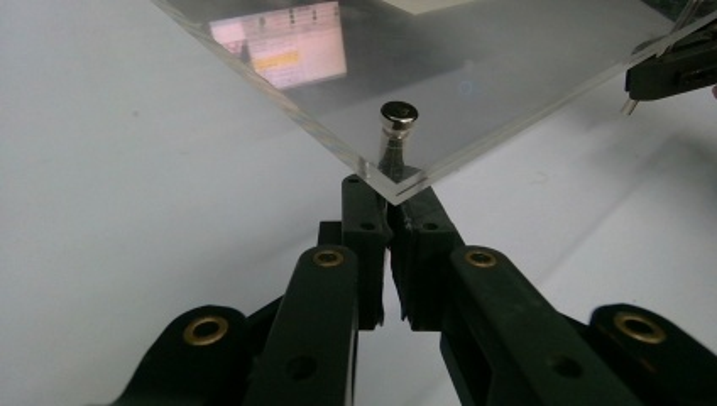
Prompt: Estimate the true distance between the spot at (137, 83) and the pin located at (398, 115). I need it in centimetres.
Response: I get 15.0 centimetres.

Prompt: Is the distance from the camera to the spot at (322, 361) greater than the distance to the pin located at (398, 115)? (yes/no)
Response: no

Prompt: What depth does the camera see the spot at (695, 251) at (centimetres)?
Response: That's 21.9 centimetres.

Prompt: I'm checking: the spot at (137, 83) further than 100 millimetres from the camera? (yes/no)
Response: yes

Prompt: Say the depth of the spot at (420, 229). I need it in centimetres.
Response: Close to 8.1 centimetres.

